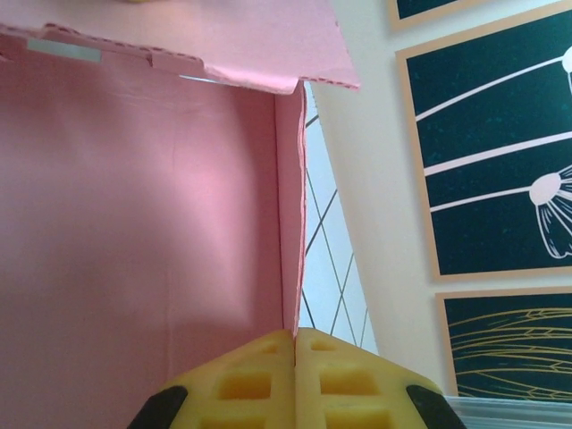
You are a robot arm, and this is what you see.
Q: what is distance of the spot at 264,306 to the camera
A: 13.3 centimeters
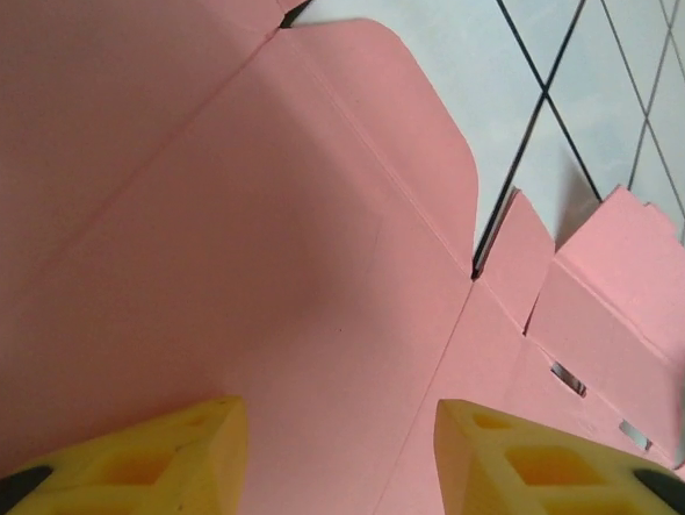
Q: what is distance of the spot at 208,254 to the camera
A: 9.7 centimeters
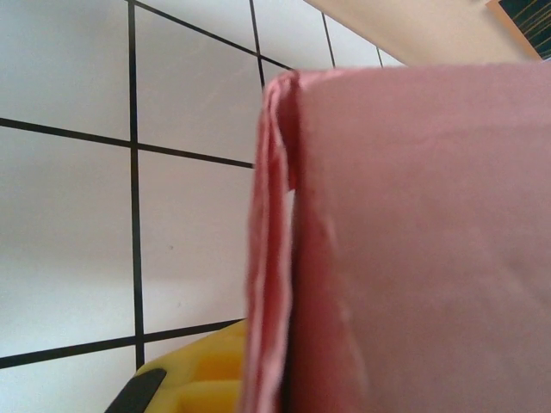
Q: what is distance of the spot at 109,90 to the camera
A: 18.5 centimeters
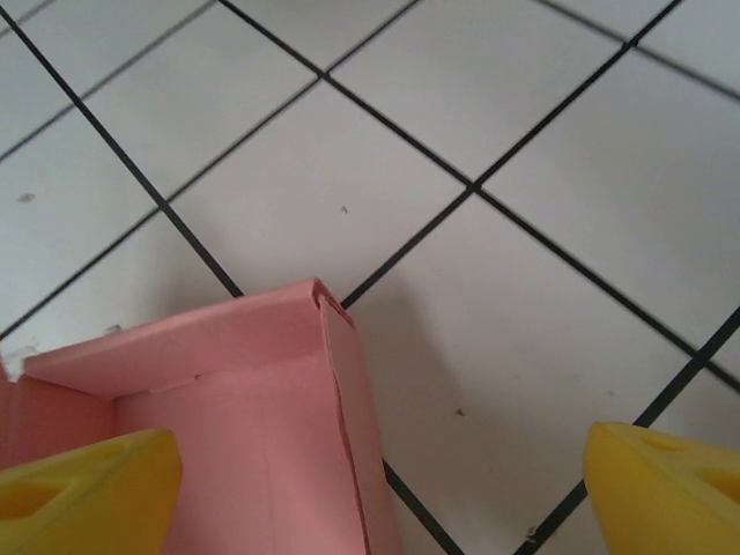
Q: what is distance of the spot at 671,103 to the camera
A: 18.6 centimeters
